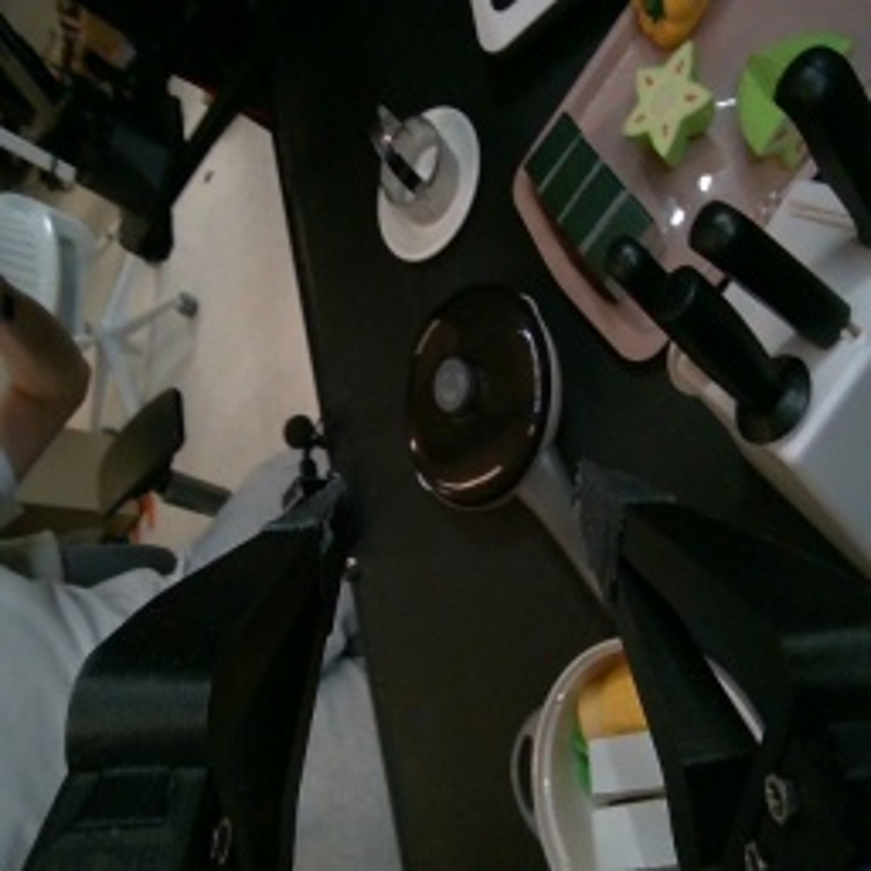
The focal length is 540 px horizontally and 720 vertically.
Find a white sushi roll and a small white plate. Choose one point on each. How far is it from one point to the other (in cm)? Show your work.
White sushi roll: pixel (406, 144), depth ~ 40.4 cm
Small white plate: pixel (437, 212), depth ~ 41.9 cm
Difference in the image plane ~ 4.2 cm
Depth difference = 41.9 - 40.4 = 1.5 cm
Straight-line distance = sqrt(difference in the image plane**2 + depth difference**2) = sqrt(4.2**2 + 1.5**2) = 4.5 cm
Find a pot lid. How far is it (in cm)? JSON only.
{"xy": [474, 382], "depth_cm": 33.6}
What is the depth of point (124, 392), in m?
1.909
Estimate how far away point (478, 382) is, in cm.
33.9
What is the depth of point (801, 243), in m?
0.190
